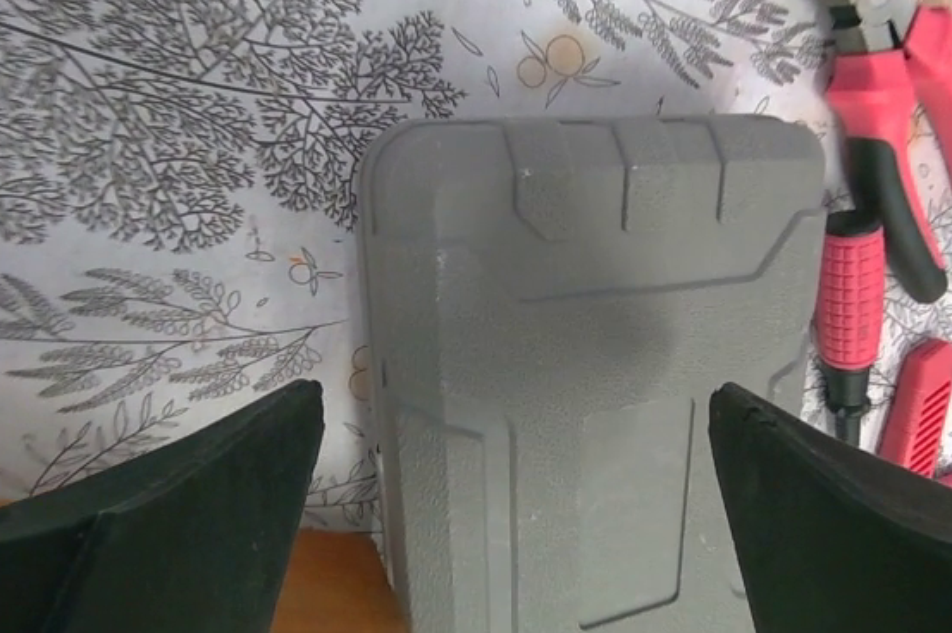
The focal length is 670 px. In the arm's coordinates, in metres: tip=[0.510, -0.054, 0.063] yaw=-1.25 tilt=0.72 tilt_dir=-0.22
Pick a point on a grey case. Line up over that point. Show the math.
Grey case: pixel (572, 277)
Where the gripper would land: (509, 389)
Error right in the picture ≈ 0.014 m
Error up in the picture ≈ 0.024 m
Picture right, in the arm's axes = (cos(yaw), sin(yaw)) = (cos(-1.25), sin(-1.25)) = (0.315, -0.949)
Picture up, in the arm's axes = (-sin(yaw), cos(yaw)) = (0.949, 0.315)
Move = error right * picture right + error up * picture up = 0.014 * (0.315, -0.949) + 0.024 * (0.949, 0.315) = (0.027, -0.006) m
New position = tip + move = (0.510, -0.054) + (0.027, -0.006) = (0.537, -0.060) m
Distance to move = sqrt(0.027^2 + (-0.006)^2) = 0.028 m
Already lined up (within 0.02 m)? 0.028 >= 0.02, so no
